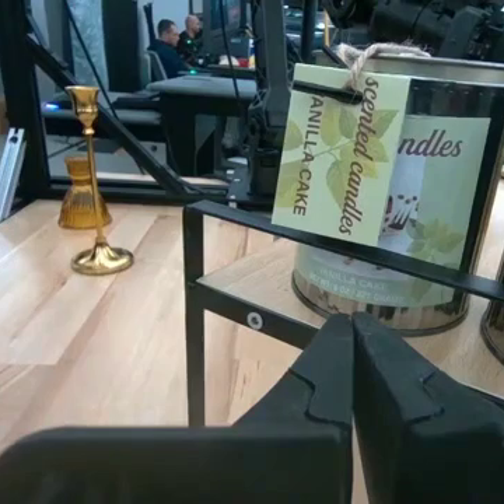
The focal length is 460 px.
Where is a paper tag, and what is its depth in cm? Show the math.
Pixel: (340, 144)
Opposite edges: (285, 143), (394, 161)
Apparent span = sqrt((394 - 285)^2 + (161 - 143)^2) = 110 px
True span ≈ 3.4 cm
Distance from the camera = focal length * true span / apparent span = 460 * 3.4 / 110 = 14.2 cm
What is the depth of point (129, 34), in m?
3.666
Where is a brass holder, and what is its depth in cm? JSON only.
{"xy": [104, 259], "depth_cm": 51.7}
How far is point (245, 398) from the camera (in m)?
0.341
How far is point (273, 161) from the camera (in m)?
0.710
